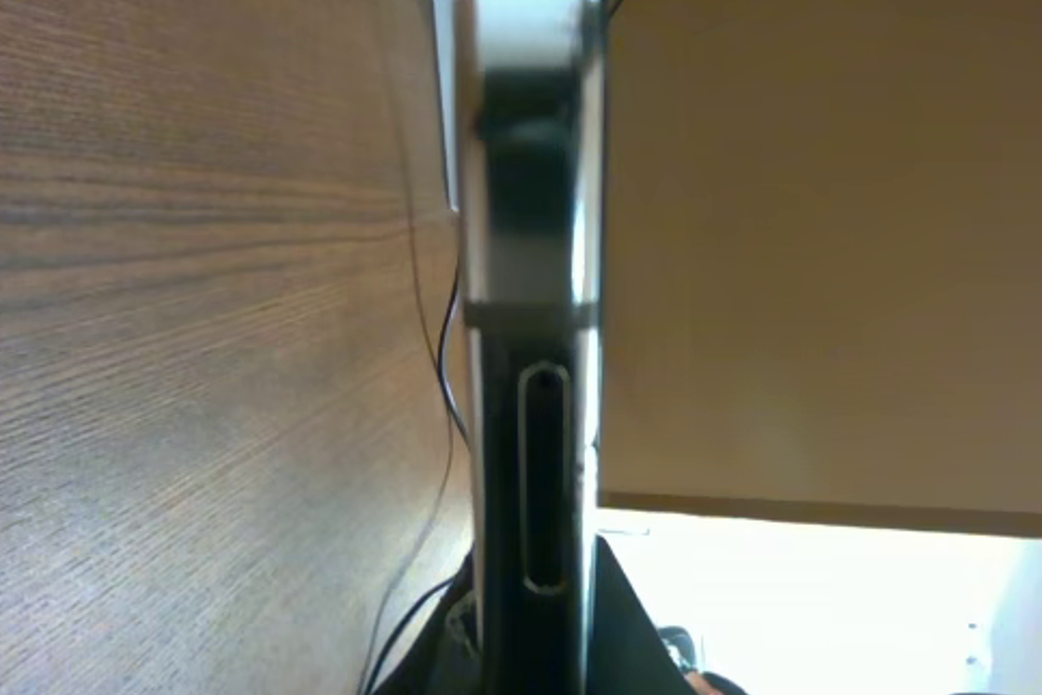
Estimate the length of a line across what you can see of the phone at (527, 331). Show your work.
Physical size ≈ 1.1 cm
Endpoints: (469, 331), (600, 331)
Size in pixels = 600 - 469 = 131 px
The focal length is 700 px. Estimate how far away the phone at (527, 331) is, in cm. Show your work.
Distance = focal length * physical size / size in pixels = 700 * 1.1 / 131 = 5.9 cm
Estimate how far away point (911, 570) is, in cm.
284.8
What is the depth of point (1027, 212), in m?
0.799
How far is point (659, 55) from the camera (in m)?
0.802
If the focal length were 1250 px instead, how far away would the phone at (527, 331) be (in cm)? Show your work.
Distance = focal length * physical size / size in pixels = 1250 * 1.1 / 131 = 10.5 cm
